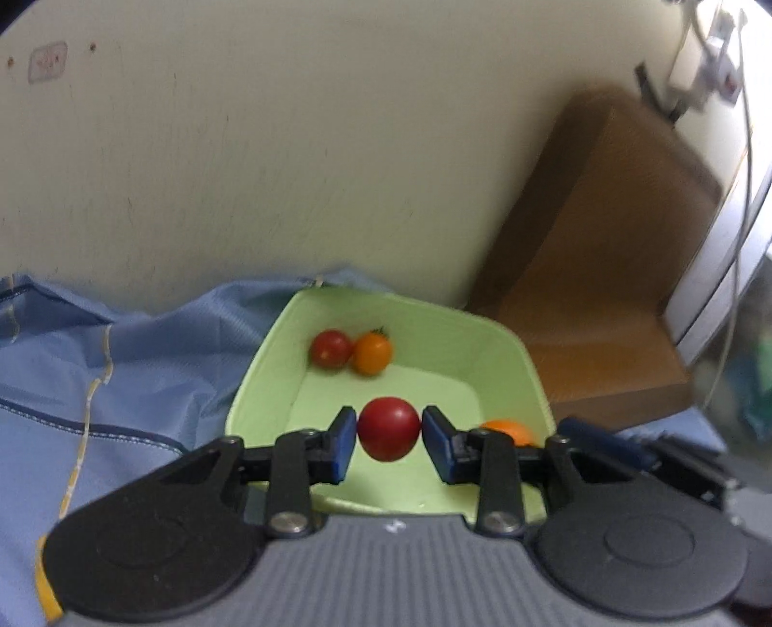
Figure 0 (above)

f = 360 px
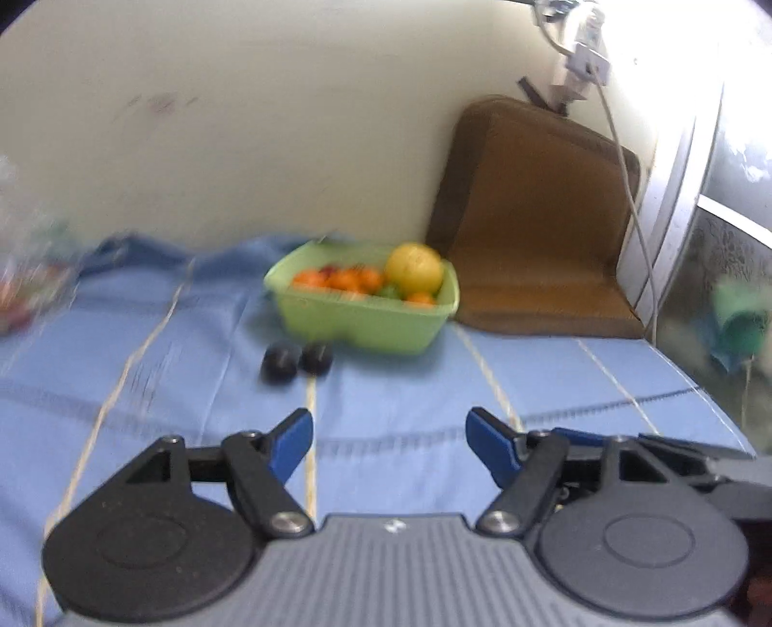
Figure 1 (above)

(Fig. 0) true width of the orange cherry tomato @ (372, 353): 1in
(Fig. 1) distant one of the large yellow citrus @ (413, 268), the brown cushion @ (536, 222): the brown cushion
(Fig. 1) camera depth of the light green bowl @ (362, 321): 12in
